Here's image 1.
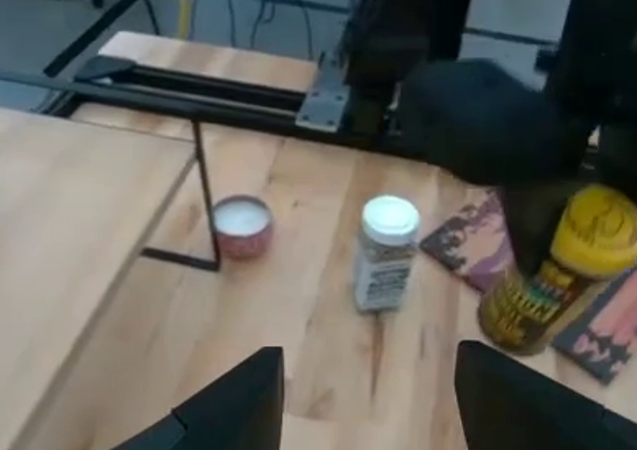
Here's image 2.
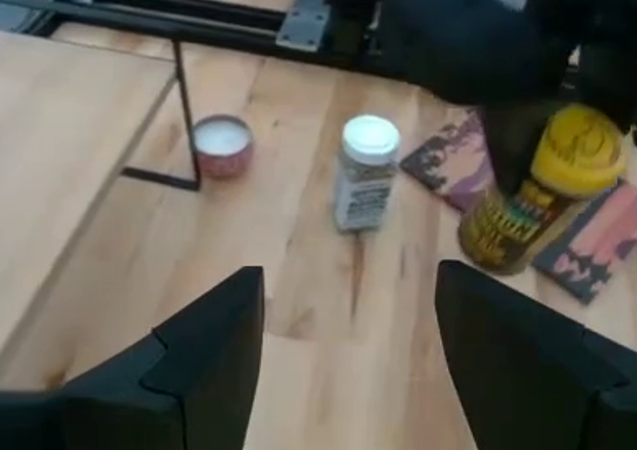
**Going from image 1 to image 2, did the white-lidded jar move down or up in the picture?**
up

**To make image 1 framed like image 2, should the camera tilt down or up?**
down

